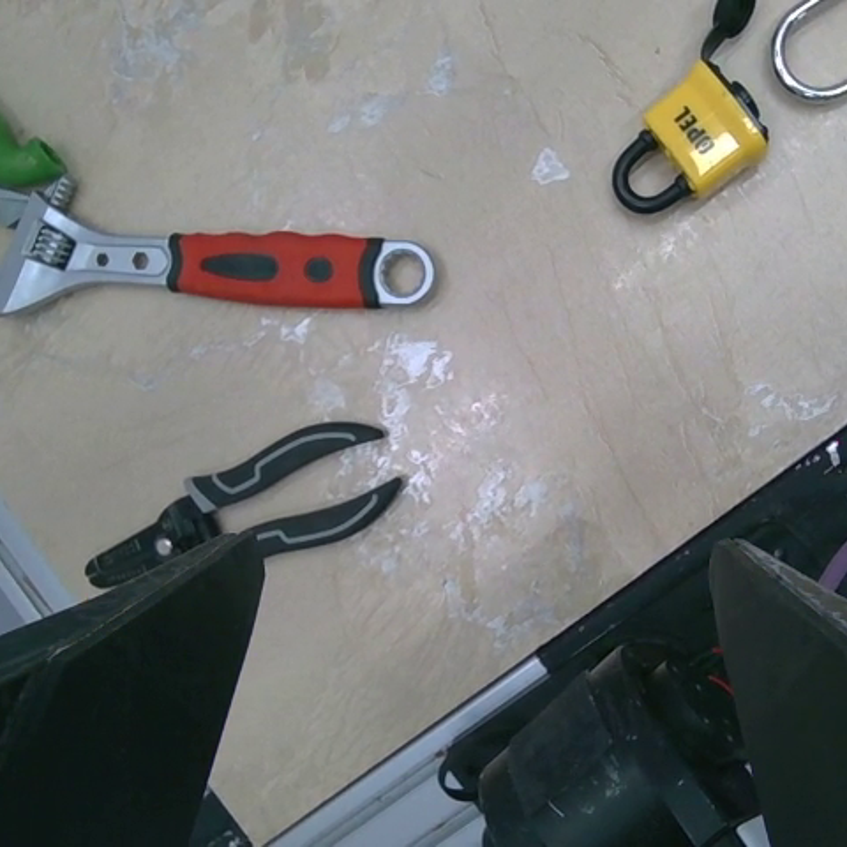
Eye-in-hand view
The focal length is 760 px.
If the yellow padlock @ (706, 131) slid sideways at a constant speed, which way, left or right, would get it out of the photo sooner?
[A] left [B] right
B
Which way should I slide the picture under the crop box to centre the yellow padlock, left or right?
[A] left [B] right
A
